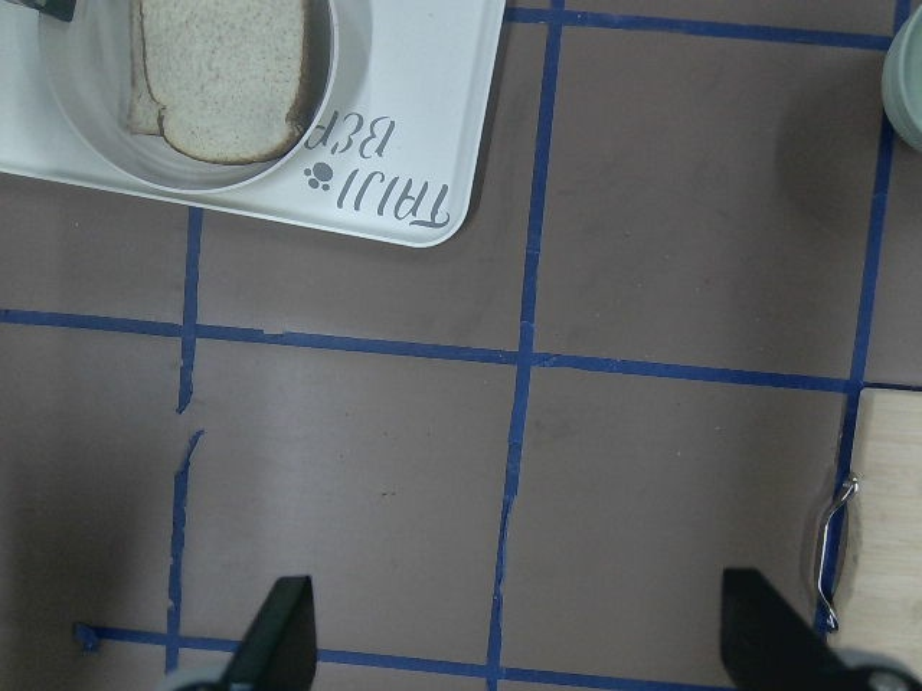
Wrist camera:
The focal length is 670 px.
Horizontal alignment with the wooden cutting board at (879, 596) requires moving which way, left or right? -> right
To center the bread at (225, 61) on the gripper's axis, what sideways and vertical motion is required? -> 174 mm to the left, then 216 mm up
Up or down in the image to point at the wooden cutting board at (879, 596)? -> down
How far into the scene is the bread at (225, 61), counting from the camera? -> 451 mm
